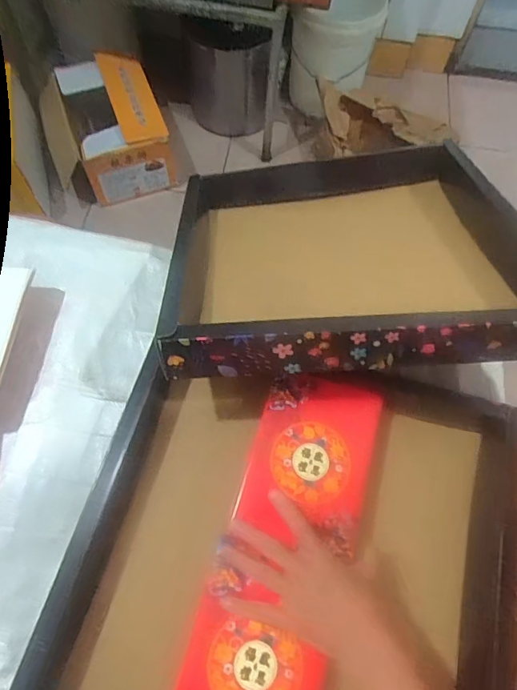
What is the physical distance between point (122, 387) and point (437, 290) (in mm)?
462

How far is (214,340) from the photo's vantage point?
0.43 metres

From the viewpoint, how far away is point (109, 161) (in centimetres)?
134.3

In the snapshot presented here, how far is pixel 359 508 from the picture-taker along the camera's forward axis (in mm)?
477

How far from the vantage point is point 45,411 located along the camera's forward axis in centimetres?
54.2

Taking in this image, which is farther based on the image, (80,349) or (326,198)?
(326,198)

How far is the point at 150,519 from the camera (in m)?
0.53

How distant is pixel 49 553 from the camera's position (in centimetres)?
48.4

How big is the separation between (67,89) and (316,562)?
1552 millimetres

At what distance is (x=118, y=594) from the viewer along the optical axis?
1.586 feet

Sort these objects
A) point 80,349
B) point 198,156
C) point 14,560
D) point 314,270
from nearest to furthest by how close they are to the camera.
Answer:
1. point 14,560
2. point 80,349
3. point 314,270
4. point 198,156

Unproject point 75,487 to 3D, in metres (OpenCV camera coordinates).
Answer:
(-0.208, 0.162, 0.516)

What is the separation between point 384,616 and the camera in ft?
1.18

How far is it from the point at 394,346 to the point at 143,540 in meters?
0.35

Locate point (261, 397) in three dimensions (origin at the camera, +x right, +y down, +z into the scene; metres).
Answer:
(0.003, 0.064, 0.555)

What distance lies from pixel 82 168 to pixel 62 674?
1.30 metres

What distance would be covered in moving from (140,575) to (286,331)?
31.6 centimetres

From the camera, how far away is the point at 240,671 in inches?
16.17

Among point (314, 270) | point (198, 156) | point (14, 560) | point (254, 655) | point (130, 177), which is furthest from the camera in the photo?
point (198, 156)

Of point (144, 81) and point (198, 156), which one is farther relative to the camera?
point (198, 156)

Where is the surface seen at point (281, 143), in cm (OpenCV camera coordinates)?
(8.2, -72.6, 163.9)

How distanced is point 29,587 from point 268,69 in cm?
145.3
